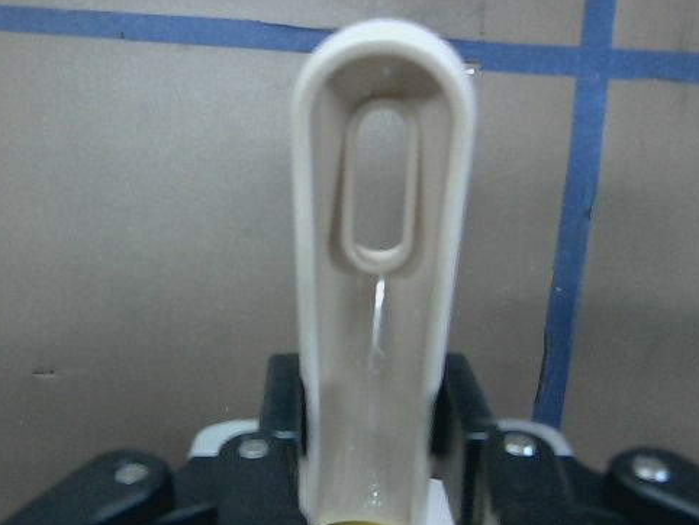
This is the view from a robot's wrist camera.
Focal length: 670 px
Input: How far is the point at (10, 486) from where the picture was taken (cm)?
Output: 27.4 cm
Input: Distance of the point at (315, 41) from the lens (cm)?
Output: 24.4 cm
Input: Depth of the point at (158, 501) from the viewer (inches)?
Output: 3.9 in
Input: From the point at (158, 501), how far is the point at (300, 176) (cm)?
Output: 6.4 cm
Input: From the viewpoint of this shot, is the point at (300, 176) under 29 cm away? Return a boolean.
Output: True
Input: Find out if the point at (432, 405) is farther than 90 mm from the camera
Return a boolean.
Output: True
